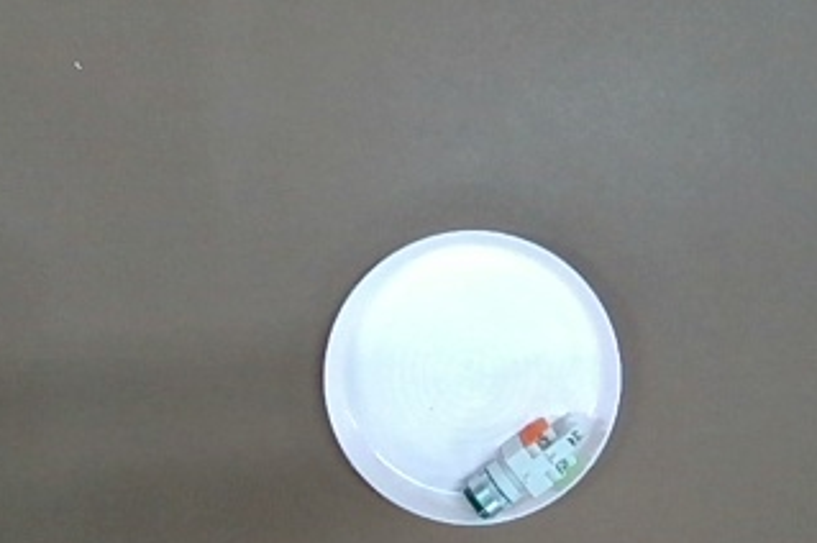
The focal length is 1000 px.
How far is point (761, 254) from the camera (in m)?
0.623
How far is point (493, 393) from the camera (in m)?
0.633
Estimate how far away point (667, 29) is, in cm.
61.6
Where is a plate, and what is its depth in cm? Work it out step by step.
Location: (469, 339)
Edge pixels: (326, 377), (621, 377)
Size in the image = 621 - 326 = 295 px
Actual size ≈ 18.4 cm
Depth = focal length * actual size / size in the image = 1000 * 18.4 / 295 = 62.4 cm
